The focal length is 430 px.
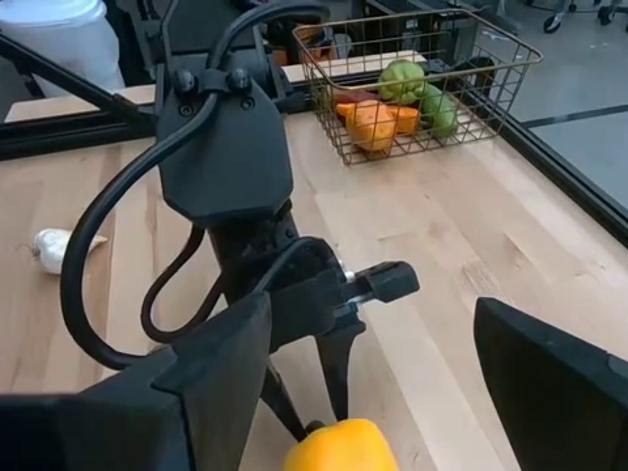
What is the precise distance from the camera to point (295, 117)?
0.68 metres

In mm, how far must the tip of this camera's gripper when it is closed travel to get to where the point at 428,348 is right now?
285

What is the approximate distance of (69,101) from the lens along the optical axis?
28.34 inches

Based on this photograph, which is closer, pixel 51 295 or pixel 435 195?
pixel 51 295

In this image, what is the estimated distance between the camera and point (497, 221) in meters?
0.48

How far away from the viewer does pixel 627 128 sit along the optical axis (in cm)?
220.0

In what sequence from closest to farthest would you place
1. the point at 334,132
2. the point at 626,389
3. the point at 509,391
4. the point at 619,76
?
the point at 626,389 → the point at 509,391 → the point at 334,132 → the point at 619,76

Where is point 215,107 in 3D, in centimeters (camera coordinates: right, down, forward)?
(-4.5, -5.9, 19.9)

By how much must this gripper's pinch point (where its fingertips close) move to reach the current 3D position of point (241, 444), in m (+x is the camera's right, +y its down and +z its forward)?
(-0.032, 0.023, -0.023)

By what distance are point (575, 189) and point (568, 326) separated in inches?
8.17

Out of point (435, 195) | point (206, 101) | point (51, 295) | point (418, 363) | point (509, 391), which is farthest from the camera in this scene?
point (435, 195)

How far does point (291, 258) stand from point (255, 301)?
0.440 ft

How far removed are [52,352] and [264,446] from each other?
213mm

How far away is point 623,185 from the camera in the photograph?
1852 mm

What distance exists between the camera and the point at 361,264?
0.44 metres

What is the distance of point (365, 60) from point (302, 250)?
667mm

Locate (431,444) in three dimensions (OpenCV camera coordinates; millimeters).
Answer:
(87, 156, 310)

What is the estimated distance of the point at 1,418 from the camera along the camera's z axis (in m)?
0.04

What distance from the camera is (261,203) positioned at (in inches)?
7.95

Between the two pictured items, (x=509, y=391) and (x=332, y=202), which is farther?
(x=332, y=202)

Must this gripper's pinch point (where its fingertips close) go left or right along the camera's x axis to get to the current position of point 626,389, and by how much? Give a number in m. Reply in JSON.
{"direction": "right", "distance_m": 0.029}

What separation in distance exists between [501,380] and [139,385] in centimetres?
7.1

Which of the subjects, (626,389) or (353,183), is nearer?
(626,389)

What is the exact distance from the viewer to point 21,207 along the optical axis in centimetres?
53.8

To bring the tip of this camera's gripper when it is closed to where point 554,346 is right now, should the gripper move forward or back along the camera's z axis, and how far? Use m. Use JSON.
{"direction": "back", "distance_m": 0.034}

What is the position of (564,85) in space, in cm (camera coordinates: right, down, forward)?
(160.3, -96.0, 261.2)

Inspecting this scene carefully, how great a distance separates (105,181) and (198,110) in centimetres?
42.7
